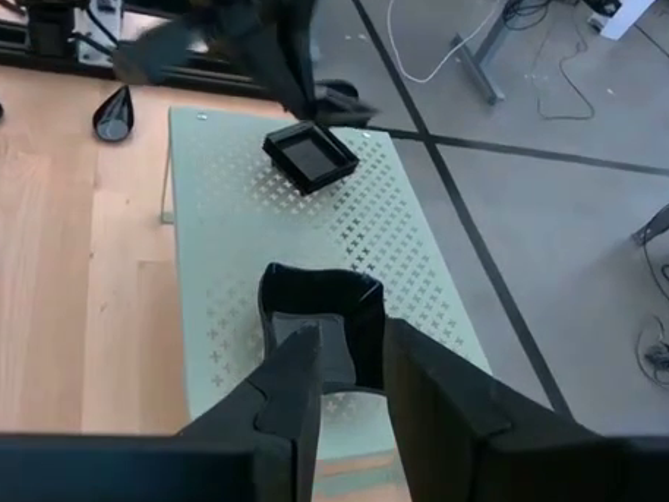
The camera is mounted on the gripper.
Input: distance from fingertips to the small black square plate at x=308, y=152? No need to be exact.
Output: About 33cm
